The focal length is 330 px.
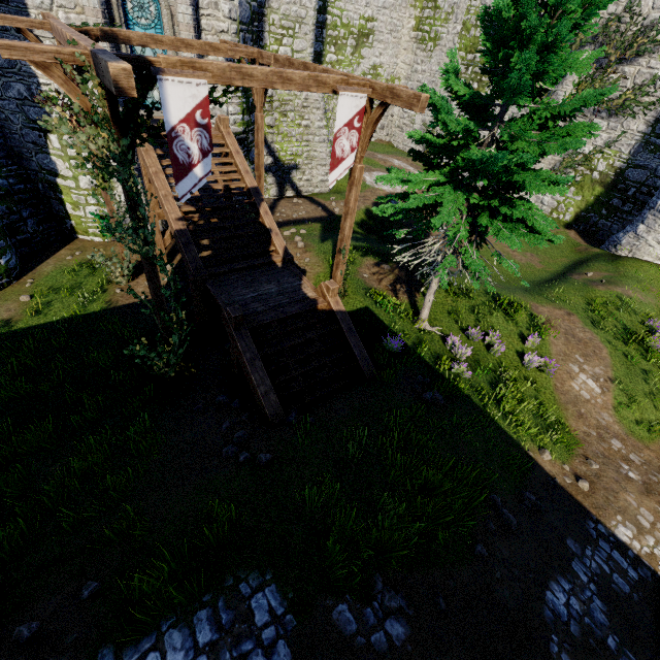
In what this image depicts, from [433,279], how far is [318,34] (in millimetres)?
26406

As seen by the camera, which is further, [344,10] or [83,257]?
[344,10]

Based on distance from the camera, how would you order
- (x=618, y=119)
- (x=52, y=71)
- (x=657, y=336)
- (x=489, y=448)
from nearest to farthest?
(x=52, y=71) < (x=489, y=448) < (x=657, y=336) < (x=618, y=119)

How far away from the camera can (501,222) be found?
8.97 m

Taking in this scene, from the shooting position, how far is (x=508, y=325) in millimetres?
13227

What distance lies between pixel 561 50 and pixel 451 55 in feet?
8.86

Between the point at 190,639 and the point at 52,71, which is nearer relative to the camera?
the point at 190,639

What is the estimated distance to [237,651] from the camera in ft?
12.9

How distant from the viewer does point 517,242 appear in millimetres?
8430

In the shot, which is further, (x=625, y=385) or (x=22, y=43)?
(x=625, y=385)

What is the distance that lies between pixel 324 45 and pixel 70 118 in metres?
24.8

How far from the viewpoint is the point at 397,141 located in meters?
34.4

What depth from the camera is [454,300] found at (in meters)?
14.2

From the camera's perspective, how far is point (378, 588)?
4.78 metres

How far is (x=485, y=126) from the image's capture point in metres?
8.57

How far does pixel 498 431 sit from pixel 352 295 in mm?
6555

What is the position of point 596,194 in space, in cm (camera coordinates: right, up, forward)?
(1823, 927, 2256)

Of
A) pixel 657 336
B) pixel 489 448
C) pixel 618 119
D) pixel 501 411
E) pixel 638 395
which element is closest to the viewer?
pixel 489 448

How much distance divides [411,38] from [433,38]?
2449 mm

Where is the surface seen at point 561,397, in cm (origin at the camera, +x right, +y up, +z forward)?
(794, -232, 1132)

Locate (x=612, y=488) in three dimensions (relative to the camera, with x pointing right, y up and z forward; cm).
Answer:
(763, -428, 893)

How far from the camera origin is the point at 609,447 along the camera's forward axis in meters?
10.2

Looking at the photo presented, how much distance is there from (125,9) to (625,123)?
88.6 ft
